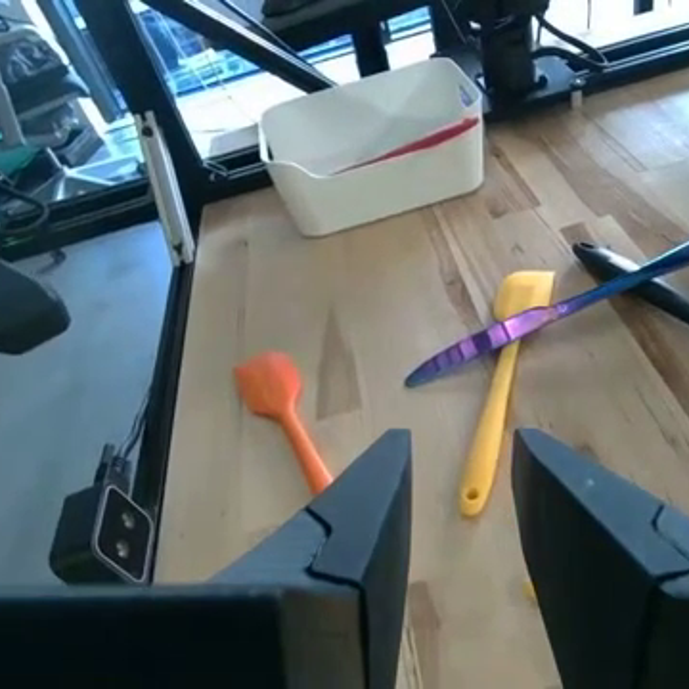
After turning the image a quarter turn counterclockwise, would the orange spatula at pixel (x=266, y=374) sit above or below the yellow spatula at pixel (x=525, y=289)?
below

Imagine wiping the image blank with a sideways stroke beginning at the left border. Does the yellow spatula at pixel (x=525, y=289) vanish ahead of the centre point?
no

